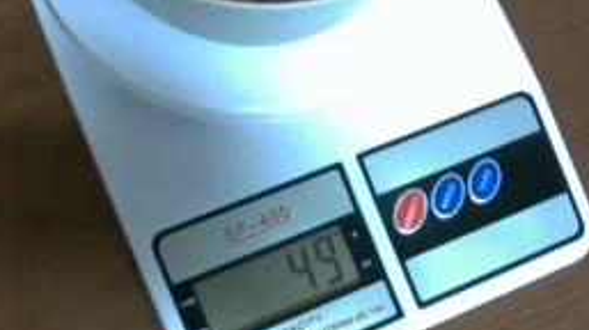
Is distance camera to pixel 299,76 smaller than 41 centimeters? Return JSON. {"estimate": true}
What is the true 3D distance from pixel 209,241 to pixel 425,218? [cm] Return JSON. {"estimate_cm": 7.3}
Estimate the camera's range to pixel 51,83. [cm] Return JSON. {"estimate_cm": 26.8}
Give the depth of pixel 209,241 relative to the camera. [cm] Return JSON. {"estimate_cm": 23.6}
